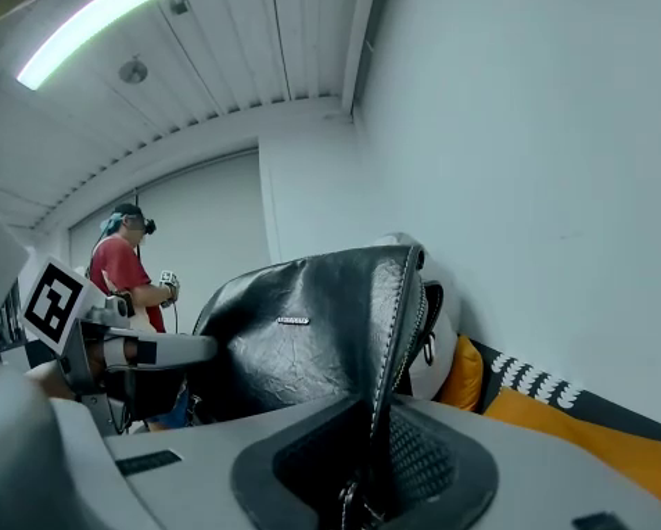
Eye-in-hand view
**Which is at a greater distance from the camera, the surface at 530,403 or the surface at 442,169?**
The surface at 442,169 is further.

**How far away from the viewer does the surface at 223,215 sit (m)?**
Close to 2.28 meters.

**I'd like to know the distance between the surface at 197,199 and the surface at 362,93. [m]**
About 2.12 meters, straight-line.

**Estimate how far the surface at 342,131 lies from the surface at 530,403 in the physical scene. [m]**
It's about 2.64 meters.

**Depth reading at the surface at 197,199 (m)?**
Approximately 2.32 meters.

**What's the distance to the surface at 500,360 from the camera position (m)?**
I'd say 0.49 meters.

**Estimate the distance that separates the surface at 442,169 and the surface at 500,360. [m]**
Just about 0.79 meters.

